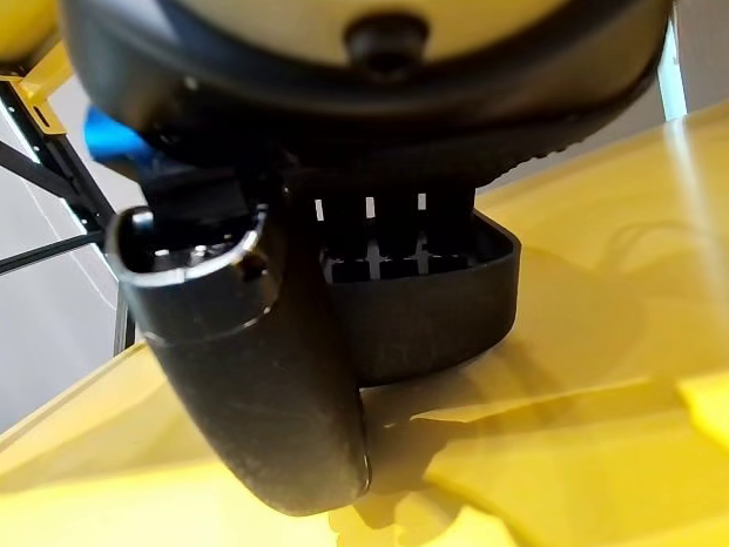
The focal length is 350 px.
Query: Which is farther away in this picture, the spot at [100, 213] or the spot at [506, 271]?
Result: The farther one is the spot at [100, 213].
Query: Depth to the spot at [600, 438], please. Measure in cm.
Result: It's about 8.0 cm away.
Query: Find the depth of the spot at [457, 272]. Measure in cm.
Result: Around 8.5 cm.
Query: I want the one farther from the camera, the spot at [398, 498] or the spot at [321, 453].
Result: The spot at [398, 498] is the more distant one.
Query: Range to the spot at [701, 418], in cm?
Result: Around 7.5 cm.
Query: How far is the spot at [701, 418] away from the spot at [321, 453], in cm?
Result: They're about 8.0 cm apart.
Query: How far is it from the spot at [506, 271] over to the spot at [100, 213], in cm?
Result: Just about 66.6 cm.
